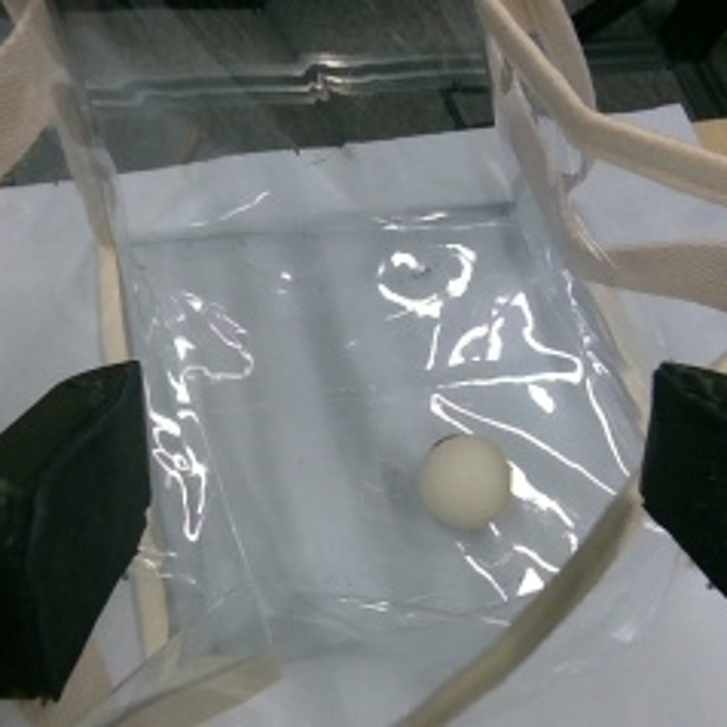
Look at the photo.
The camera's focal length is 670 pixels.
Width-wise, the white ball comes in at 3.8cm.
